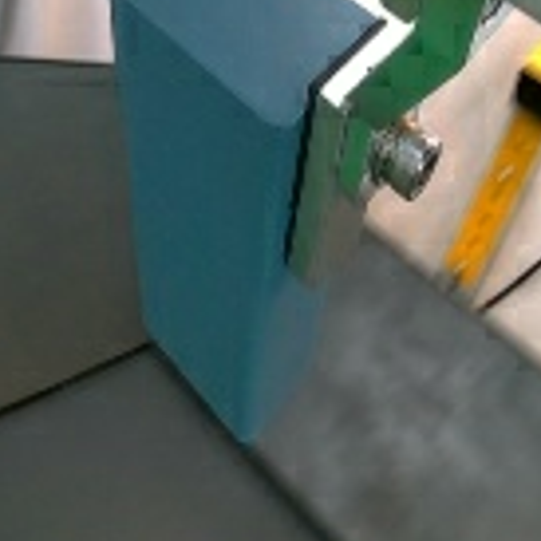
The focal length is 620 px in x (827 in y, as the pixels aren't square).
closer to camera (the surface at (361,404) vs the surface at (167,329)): the surface at (167,329)
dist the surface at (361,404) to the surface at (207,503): 0.153 m
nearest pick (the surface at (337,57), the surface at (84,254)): the surface at (337,57)
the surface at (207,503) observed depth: 0.494 m
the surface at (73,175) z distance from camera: 0.531 m
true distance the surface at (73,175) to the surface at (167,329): 0.387 m
